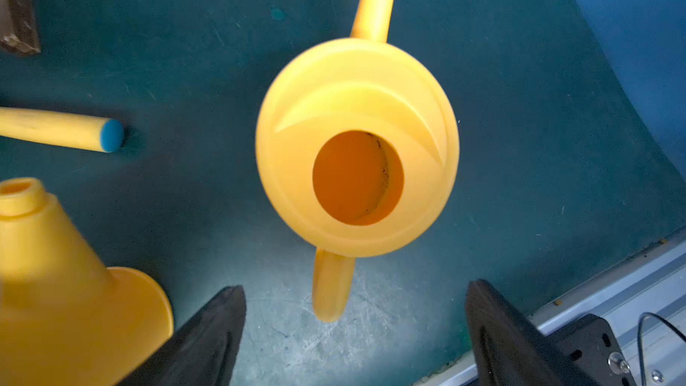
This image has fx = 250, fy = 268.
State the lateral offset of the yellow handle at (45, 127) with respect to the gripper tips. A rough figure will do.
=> The off-center distance of the yellow handle at (45, 127) from the gripper centerline is 23 centimetres to the left.
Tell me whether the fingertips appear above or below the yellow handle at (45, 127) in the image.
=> In the image, the fingertips are below the yellow handle at (45, 127).
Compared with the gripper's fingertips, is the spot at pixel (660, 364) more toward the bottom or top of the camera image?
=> The spot at pixel (660, 364) is nearer the bottom of the camera image than the gripper's fingertips.
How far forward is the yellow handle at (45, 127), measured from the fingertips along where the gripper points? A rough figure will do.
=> The approach depth from the fingertips to the yellow handle at (45, 127) is about 12 centimetres.
